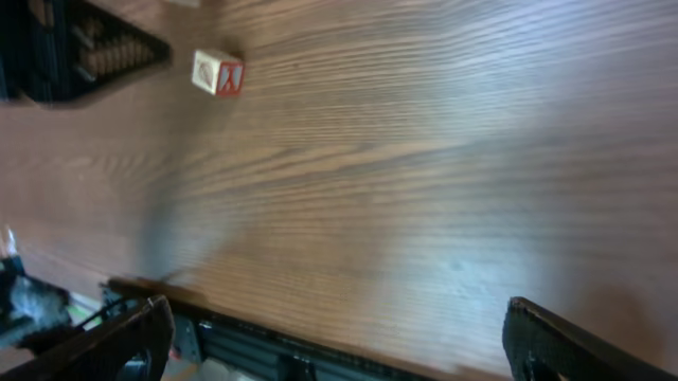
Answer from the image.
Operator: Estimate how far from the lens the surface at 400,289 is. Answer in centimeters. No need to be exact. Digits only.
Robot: 29
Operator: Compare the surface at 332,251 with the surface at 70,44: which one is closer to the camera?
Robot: surface at 70,44
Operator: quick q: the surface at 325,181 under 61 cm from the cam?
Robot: Yes
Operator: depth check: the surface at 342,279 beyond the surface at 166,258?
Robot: No
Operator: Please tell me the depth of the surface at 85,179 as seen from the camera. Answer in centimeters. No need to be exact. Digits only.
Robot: 52
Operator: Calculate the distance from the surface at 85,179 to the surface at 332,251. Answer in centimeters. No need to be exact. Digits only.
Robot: 44
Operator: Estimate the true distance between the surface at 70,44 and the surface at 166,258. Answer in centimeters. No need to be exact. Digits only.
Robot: 33
